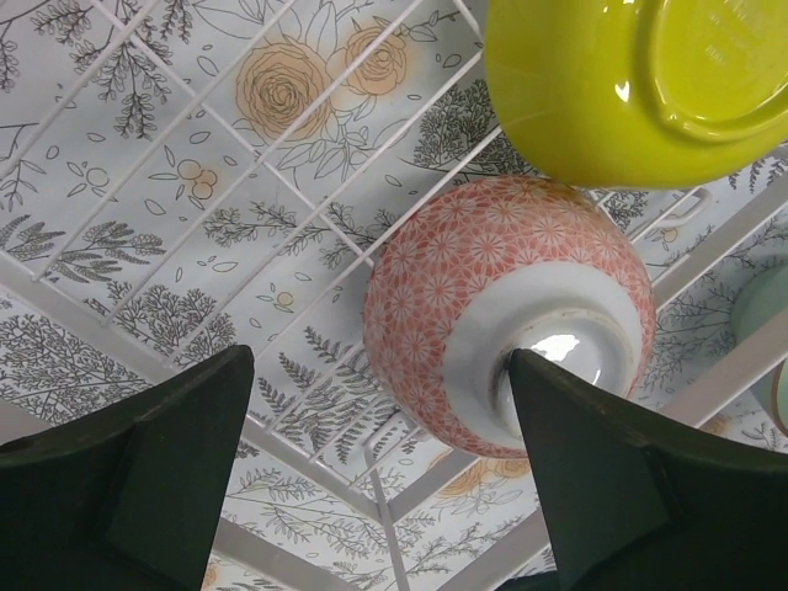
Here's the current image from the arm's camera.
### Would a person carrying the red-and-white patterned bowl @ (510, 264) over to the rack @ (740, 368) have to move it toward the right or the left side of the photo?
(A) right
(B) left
(A) right

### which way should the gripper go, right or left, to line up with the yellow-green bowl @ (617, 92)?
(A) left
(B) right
(B) right

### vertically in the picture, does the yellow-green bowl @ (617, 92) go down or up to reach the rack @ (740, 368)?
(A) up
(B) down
(B) down

